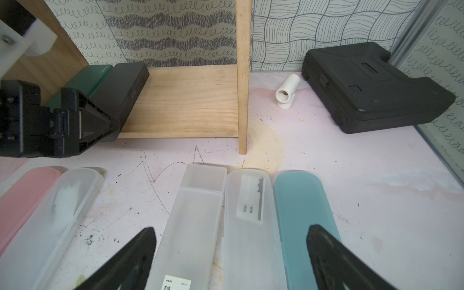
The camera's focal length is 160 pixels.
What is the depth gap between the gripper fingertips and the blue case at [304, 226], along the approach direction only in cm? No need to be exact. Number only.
9

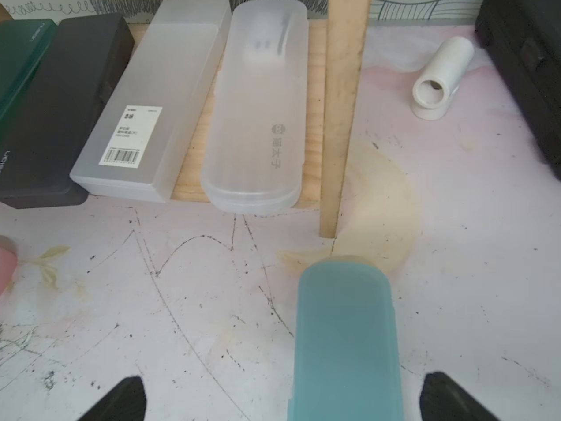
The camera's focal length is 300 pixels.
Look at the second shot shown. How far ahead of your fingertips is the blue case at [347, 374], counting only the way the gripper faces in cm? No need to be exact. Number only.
8

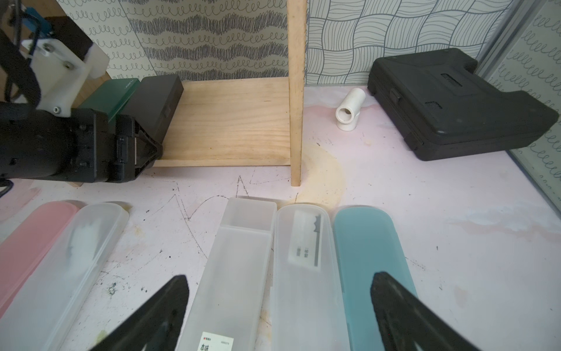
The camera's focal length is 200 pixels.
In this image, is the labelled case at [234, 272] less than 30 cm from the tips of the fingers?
Yes

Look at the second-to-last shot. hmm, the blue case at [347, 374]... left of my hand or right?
right

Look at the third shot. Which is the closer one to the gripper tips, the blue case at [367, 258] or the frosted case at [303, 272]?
frosted case

